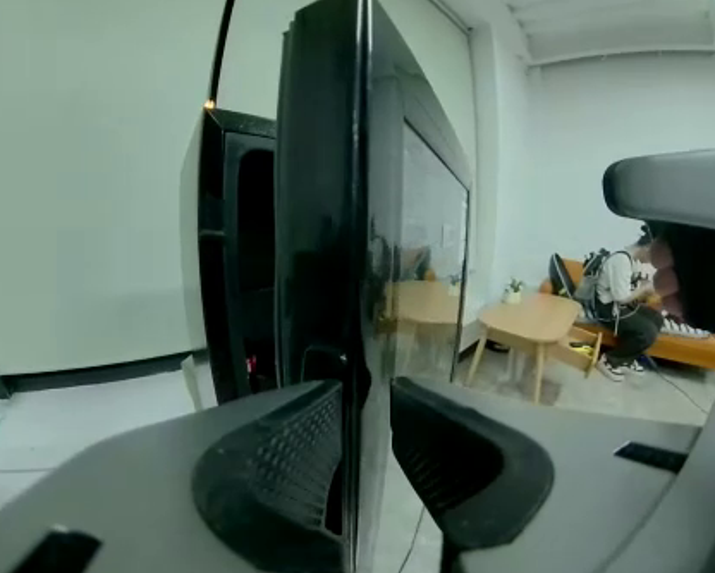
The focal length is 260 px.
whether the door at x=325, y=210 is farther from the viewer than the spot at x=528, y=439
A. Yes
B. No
A

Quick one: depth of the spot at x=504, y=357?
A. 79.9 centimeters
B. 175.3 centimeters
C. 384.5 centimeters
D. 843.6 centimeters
B

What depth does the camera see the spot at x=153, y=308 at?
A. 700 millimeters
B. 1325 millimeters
A

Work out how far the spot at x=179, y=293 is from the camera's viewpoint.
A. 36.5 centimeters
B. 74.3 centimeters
B

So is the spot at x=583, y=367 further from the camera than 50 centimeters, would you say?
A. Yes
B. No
A

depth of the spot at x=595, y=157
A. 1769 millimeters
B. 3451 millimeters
A

